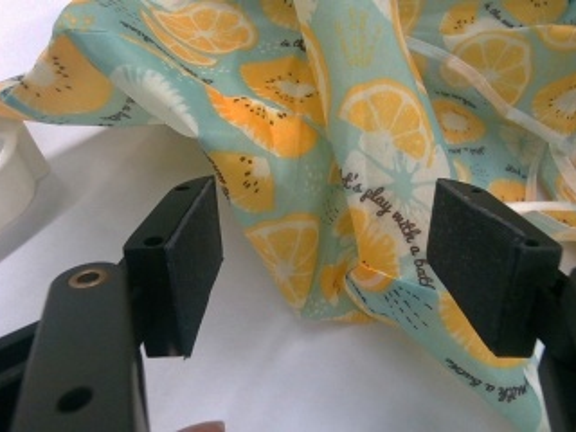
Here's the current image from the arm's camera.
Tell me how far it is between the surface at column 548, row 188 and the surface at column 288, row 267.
197 mm
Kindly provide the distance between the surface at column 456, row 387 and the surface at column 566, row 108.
187 mm
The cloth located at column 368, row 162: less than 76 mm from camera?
nope
